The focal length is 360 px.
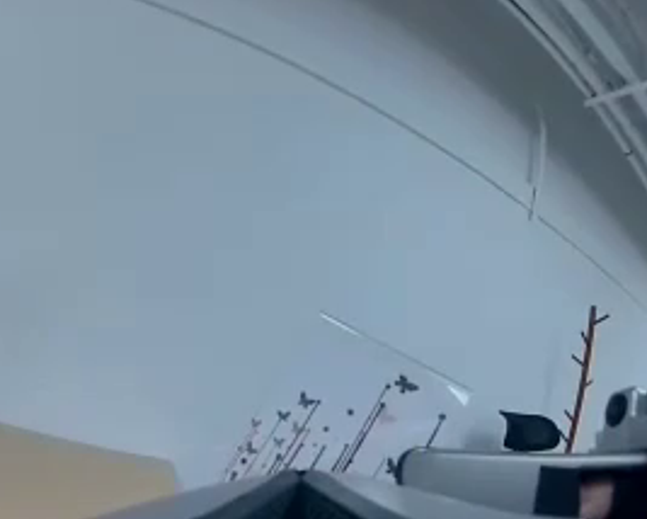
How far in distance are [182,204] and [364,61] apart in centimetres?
91.2

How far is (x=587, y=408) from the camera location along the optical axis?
1.957 metres

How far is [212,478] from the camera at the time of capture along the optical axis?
0.950 metres

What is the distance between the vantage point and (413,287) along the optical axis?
4.422 ft

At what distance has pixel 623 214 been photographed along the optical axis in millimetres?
2406

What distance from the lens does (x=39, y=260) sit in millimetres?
802

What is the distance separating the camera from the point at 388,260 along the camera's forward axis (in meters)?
1.306

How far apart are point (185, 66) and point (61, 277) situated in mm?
735

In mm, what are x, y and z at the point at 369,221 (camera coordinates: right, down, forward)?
(162, -133, 1285)

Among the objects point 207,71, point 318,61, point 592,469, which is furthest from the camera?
point 318,61

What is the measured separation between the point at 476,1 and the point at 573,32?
24.63 inches

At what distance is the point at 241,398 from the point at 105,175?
2.478 feet

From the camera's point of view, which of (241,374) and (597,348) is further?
(597,348)

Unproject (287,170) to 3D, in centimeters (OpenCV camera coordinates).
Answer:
(-11.4, -28.6, 115.7)

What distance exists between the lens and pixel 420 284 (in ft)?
4.478

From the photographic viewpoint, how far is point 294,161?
1.172 meters

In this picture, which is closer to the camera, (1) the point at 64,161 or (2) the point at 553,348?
(1) the point at 64,161

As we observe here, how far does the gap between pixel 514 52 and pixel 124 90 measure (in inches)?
81.58

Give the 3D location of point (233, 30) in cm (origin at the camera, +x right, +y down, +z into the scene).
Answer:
(-29.1, -78.4, 111.9)

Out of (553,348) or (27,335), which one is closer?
(27,335)

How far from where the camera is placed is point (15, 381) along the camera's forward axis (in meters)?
0.737

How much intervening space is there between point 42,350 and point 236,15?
4.007 ft

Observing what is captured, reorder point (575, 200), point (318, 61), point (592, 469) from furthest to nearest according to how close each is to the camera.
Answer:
point (575, 200) → point (318, 61) → point (592, 469)
